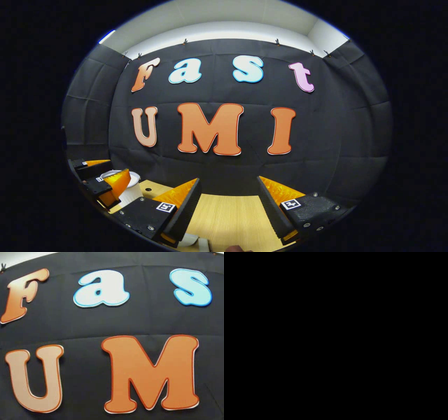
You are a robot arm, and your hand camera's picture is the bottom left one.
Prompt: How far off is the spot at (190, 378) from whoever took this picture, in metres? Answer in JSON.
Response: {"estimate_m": 0.386}

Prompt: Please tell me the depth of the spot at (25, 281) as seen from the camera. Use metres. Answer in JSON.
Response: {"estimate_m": 0.542}

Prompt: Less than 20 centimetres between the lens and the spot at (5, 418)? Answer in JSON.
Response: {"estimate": false}

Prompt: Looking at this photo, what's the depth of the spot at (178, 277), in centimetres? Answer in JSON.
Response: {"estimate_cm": 48.3}

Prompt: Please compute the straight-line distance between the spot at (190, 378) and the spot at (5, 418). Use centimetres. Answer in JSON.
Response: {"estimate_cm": 58.1}

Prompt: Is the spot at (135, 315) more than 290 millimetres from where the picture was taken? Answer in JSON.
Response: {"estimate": true}

